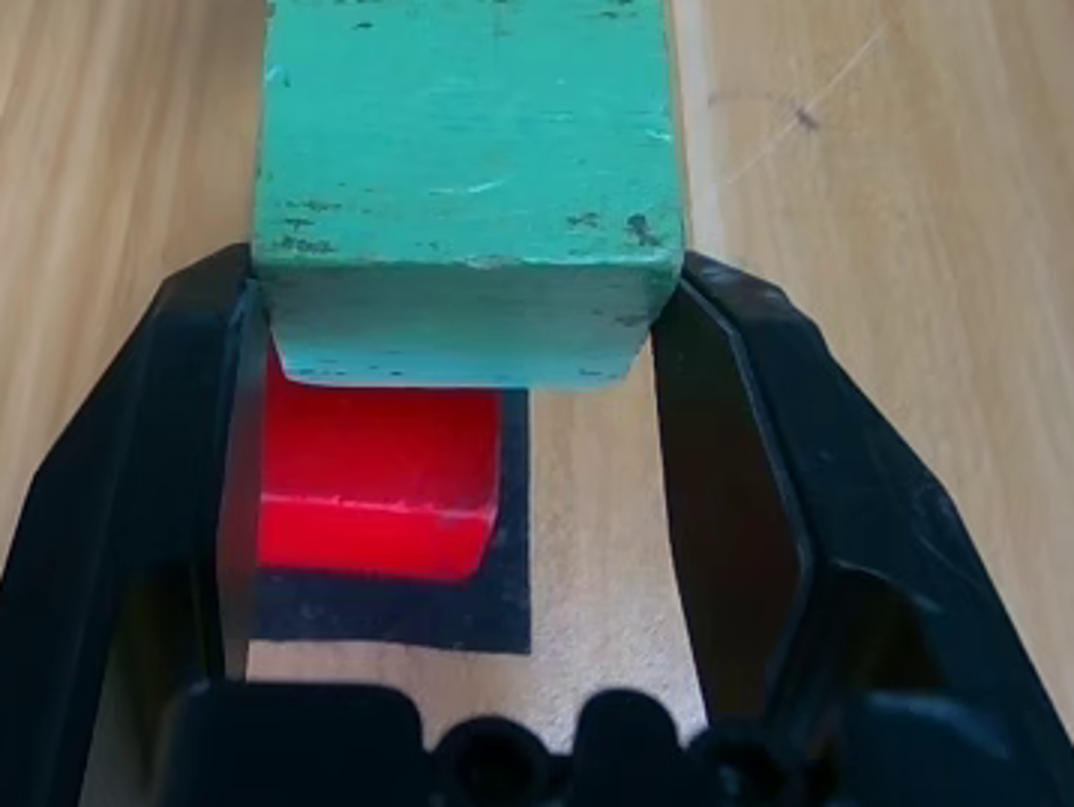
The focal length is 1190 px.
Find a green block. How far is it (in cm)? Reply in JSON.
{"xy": [472, 202], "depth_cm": 10.5}
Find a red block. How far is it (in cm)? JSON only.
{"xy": [376, 478], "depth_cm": 16.2}
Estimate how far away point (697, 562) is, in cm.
10.4
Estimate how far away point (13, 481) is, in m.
0.20
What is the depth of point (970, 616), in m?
0.07
